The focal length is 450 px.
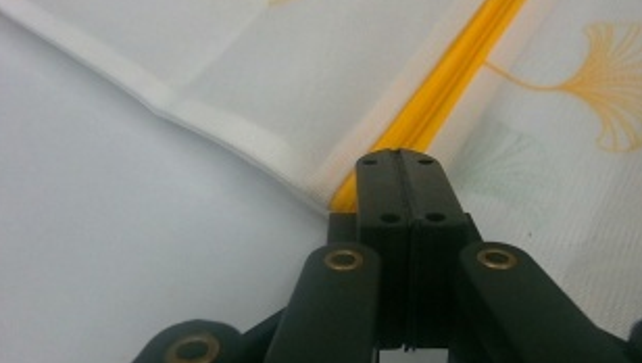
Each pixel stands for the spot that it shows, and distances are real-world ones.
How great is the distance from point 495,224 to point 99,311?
0.112 metres

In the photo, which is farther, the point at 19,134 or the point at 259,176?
the point at 19,134

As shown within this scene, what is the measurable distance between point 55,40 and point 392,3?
4.92 inches

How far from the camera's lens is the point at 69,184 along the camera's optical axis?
0.153 meters

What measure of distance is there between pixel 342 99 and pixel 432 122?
0.097ft

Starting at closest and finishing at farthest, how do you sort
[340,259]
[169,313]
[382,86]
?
[340,259] → [169,313] → [382,86]

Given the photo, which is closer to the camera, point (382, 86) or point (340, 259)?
point (340, 259)

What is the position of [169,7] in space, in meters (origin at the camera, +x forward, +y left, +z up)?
(0.179, 0.056, 0.065)

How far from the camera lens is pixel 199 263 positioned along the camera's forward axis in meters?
0.131

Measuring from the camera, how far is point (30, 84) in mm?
180

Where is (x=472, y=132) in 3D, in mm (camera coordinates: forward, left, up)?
(139, -48, 15)

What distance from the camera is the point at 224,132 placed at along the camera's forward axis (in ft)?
0.484

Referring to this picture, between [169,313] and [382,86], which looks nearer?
[169,313]

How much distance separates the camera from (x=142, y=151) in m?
0.156

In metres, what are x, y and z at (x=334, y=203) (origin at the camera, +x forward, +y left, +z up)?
(0.123, -0.004, -0.006)

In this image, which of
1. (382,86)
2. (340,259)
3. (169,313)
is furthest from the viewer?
(382,86)

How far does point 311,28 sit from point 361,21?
18 millimetres

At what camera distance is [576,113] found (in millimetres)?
138

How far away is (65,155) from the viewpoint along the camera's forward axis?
160 millimetres

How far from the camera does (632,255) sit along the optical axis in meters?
0.114

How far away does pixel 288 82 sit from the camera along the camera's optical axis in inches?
6.00

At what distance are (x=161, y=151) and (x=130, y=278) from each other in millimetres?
44
